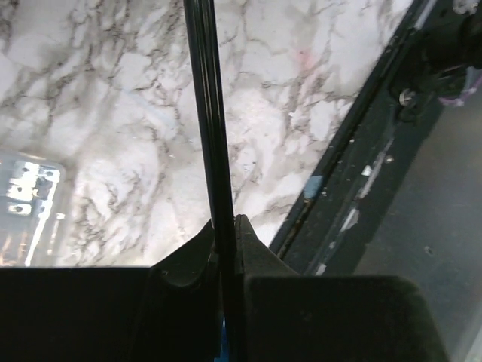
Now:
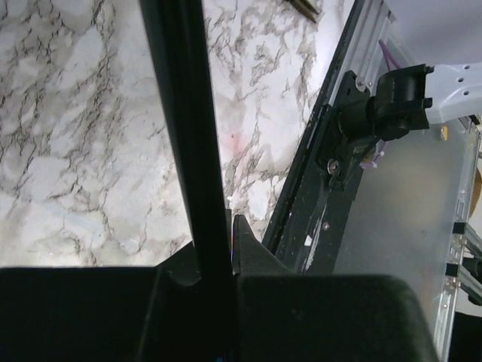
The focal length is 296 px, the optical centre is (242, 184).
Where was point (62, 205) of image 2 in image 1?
[144, 97]
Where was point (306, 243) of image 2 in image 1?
[365, 173]
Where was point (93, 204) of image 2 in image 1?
[169, 101]
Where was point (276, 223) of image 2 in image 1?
[336, 149]
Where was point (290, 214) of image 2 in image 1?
[352, 141]
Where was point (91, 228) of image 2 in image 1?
[166, 121]
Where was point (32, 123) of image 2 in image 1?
[124, 21]
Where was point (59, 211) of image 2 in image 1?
[142, 102]
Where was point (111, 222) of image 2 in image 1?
[183, 119]
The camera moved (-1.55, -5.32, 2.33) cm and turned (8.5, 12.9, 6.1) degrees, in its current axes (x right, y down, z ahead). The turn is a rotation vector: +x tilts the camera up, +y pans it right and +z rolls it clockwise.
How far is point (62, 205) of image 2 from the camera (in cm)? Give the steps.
Match in image 1: (144, 97)
Lens distortion: small
With the camera's turn undone = (144, 97) rotated by (-8.5, -12.9, -6.1) degrees = (60, 152)
Parallax in y = 152 - 205 = -53 px
Pixels from centre = 152 - 184 = -32 px
Depth = (focal length * move down - pixels from centre * move ahead) / parallax = (296 * (-5.32) - (-32) * 2.33) / (-53) = (-1574.72 - (-74.56)) / (-53) = -1500.16 / (-53) = 28.3 cm
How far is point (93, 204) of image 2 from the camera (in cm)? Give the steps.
Match in image 1: (169, 101)
Lens distortion: small
With the camera's turn undone = (169, 101) rotated by (-8.5, -12.9, -6.1) degrees = (89, 154)
Parallax in y = 154 - 204 = -50 px
Pixels from centre = 154 - 184 = -30 px
Depth = (focal length * move down - pixels from centre * move ahead) / parallax = (296 * (-5.32) - (-30) * 2.33) / (-50) = (-1574.72 - (-69.9)) / (-50) = -1504.82 / (-50) = 30.1 cm
